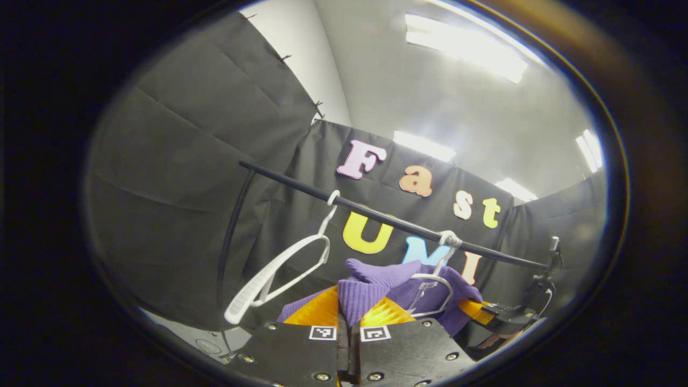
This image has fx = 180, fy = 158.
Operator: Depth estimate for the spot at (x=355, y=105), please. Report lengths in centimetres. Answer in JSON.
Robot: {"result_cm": 252.5}
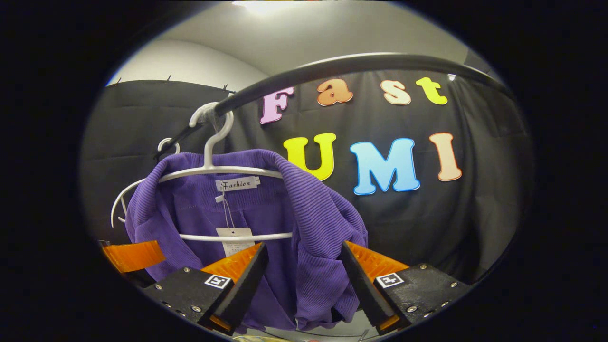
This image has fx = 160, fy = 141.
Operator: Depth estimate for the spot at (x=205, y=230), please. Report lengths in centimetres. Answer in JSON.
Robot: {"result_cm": 16.6}
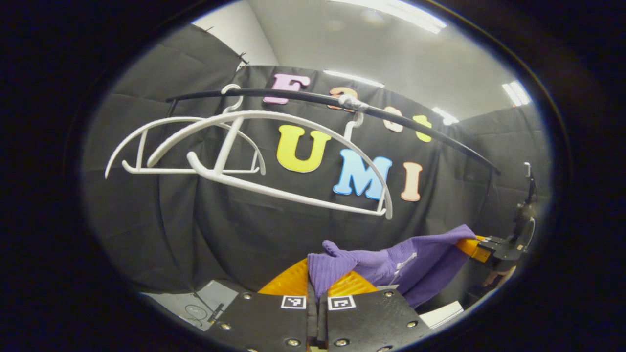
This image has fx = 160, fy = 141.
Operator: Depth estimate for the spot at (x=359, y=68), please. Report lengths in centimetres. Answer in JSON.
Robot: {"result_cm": 202.5}
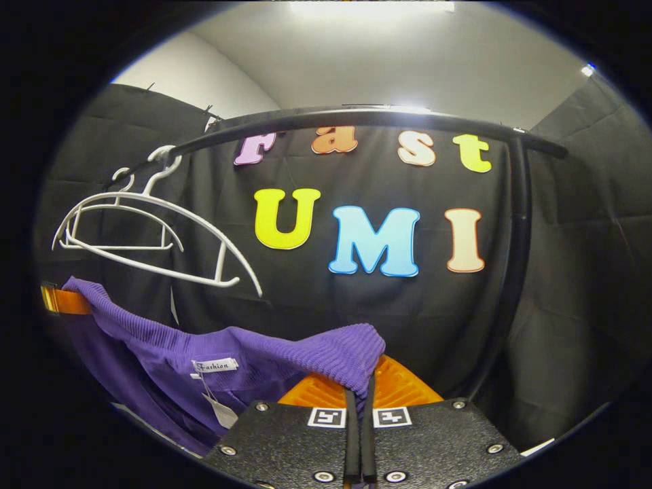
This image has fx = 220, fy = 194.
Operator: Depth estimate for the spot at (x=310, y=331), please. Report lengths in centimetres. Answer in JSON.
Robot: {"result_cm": 88.1}
